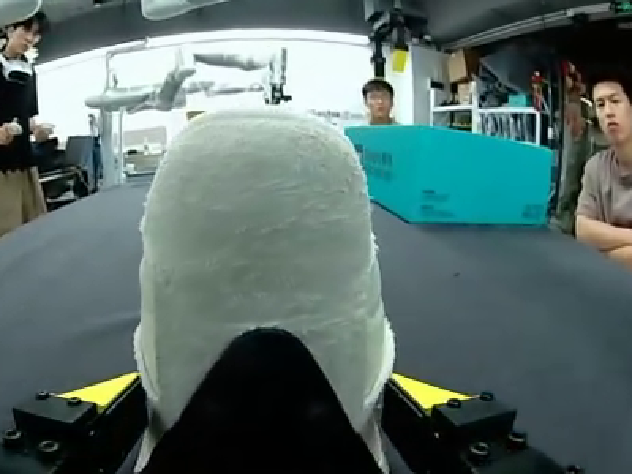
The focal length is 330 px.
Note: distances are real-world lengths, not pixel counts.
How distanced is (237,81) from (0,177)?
5.818ft

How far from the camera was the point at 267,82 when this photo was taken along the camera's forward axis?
5.489ft

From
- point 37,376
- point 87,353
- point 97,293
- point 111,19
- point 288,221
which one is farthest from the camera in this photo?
point 111,19

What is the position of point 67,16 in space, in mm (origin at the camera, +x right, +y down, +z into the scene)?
(-3750, -3713, 3311)

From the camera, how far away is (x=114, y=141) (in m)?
1.803

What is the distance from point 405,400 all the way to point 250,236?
0.220ft

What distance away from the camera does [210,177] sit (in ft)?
0.189

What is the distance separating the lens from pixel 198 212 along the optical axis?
0.060 meters

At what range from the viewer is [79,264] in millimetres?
274

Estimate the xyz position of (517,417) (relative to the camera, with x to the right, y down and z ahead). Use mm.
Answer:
(102, 83, 122)

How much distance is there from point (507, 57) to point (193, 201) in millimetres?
3805

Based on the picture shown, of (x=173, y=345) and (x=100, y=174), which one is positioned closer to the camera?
(x=173, y=345)

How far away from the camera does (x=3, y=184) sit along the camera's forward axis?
97.6cm

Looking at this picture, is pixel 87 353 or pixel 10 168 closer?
pixel 87 353

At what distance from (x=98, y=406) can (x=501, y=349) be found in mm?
210

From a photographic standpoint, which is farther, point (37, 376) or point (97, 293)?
point (97, 293)

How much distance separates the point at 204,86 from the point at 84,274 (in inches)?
91.37

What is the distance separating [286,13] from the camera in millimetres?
4098

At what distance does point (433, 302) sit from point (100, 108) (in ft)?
6.897

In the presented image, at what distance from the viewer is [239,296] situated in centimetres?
6.3

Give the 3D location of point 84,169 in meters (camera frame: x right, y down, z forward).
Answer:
(-1.632, -0.519, 1.932)

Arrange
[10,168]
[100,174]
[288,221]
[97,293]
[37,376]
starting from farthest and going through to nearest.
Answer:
1. [100,174]
2. [10,168]
3. [97,293]
4. [37,376]
5. [288,221]

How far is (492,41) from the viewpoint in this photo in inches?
141.93
